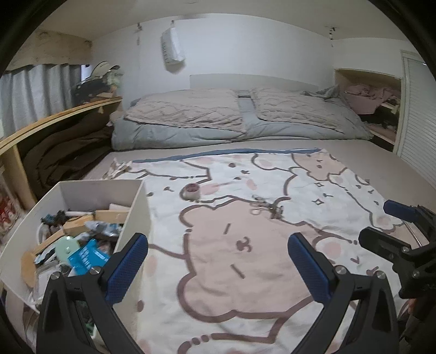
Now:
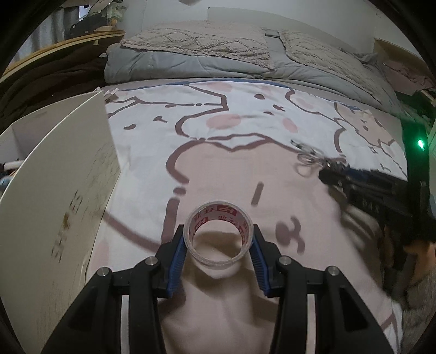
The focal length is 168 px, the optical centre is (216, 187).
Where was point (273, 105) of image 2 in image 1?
[241, 171]
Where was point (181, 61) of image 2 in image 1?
[174, 133]
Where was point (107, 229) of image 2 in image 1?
[153, 250]
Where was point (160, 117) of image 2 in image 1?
[168, 187]
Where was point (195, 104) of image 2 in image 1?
[189, 177]
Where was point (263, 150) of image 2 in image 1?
[232, 205]
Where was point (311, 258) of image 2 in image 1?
[255, 254]
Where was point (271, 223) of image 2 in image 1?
[234, 241]
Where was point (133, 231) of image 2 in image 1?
[168, 250]
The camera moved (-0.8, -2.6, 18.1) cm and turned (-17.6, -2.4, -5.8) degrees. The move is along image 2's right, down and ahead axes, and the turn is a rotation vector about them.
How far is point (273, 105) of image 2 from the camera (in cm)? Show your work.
In image 1: (241, 171)
Lens distortion: too large to triangulate
Depth ~ 32.9 cm
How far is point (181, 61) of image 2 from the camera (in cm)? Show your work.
In image 1: (174, 133)
Lens distortion: too large to triangulate
Depth ~ 52.9 cm
